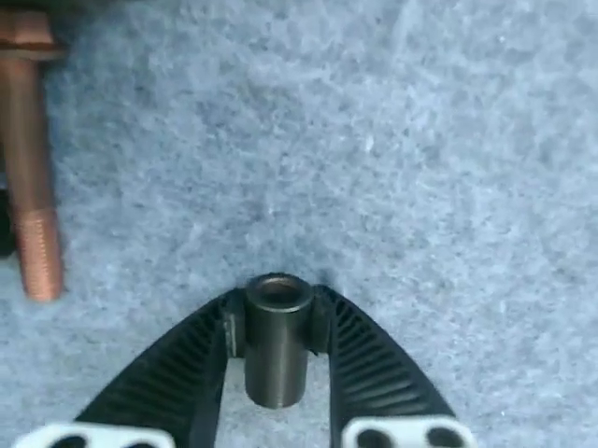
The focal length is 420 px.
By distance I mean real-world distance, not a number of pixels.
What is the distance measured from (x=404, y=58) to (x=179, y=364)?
0.090m

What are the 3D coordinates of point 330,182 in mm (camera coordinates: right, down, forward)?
(7, -12, 118)

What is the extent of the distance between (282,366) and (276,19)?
90 millimetres

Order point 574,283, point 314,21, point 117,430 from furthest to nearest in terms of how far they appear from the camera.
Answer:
point 574,283 > point 314,21 > point 117,430

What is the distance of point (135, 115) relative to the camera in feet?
0.364

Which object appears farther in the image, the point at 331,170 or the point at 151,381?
the point at 331,170

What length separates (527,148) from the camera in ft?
0.369

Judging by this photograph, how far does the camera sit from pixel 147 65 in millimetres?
106

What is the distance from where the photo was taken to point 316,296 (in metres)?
0.117

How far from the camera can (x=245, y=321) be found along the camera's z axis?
11.5 cm

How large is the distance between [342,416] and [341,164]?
2.50 inches

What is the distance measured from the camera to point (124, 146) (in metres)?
0.114

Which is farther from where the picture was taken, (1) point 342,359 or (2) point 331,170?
(2) point 331,170

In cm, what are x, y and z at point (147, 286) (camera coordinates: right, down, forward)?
(-5.0, 1.9, 13.2)

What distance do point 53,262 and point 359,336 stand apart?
0.298 ft

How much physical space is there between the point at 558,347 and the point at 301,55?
123 mm

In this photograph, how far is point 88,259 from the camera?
128 millimetres

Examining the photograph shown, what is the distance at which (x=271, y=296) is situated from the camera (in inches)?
4.55

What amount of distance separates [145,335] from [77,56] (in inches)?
3.39

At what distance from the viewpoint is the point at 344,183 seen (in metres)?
0.118

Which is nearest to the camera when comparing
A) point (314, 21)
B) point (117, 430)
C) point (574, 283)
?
point (117, 430)

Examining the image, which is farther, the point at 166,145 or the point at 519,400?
the point at 519,400

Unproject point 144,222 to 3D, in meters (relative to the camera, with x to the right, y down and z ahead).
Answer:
(-0.047, 0.000, 0.123)
